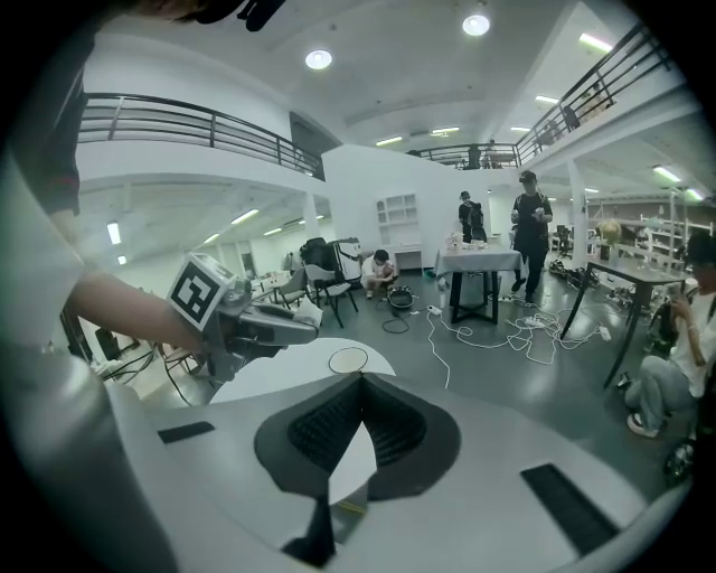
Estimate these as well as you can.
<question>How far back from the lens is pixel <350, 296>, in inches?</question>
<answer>110.0 inches</answer>
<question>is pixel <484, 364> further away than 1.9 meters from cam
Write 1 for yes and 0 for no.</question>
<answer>0</answer>
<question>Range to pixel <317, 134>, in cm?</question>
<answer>515.0 centimeters</answer>
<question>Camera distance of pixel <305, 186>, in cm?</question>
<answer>387.3 centimeters</answer>
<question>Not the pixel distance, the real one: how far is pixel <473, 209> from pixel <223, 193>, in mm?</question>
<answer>5546 millimeters</answer>
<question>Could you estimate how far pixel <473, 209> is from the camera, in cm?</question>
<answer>312.5 centimeters</answer>
